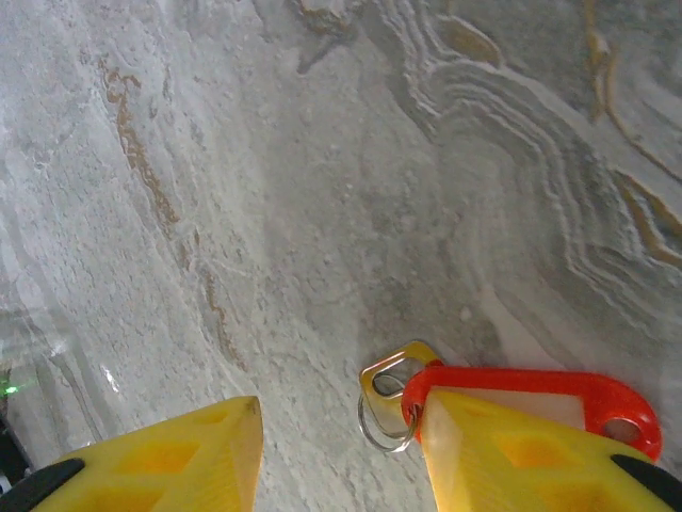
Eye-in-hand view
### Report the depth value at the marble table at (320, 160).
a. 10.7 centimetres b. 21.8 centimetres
a.

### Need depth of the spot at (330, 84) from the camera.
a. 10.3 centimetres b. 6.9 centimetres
a.

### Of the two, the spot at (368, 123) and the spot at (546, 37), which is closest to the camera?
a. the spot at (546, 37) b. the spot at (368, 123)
a.

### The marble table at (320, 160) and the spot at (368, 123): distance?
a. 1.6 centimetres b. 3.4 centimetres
a.

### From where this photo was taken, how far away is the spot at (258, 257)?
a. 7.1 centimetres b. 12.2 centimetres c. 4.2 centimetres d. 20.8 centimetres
b.

